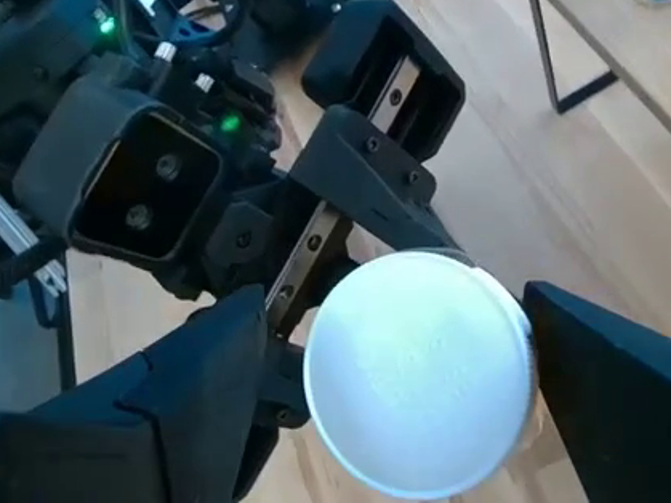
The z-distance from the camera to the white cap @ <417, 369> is 10 cm.
